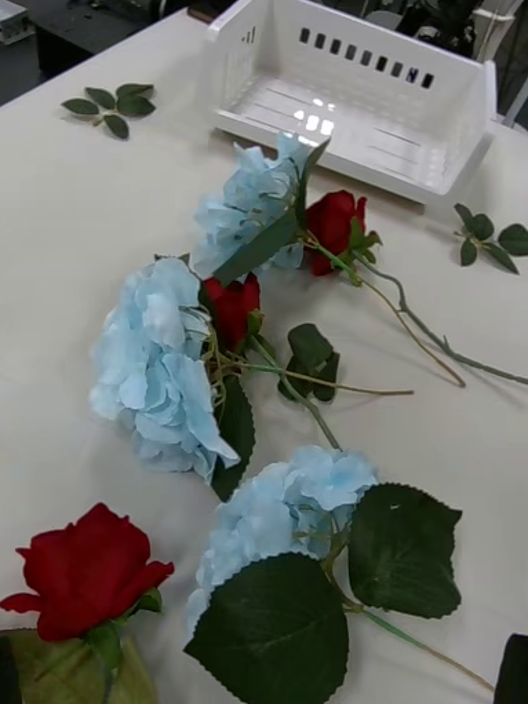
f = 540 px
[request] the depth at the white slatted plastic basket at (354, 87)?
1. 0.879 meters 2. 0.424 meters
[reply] 1.
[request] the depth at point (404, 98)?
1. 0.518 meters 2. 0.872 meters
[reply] 2.
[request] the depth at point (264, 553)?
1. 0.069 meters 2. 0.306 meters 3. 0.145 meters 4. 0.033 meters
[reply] 2.
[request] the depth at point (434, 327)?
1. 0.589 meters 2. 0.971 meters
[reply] 1.
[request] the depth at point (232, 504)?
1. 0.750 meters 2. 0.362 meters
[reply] 2.
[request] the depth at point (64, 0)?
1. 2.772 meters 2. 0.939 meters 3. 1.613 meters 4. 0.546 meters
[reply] 1.
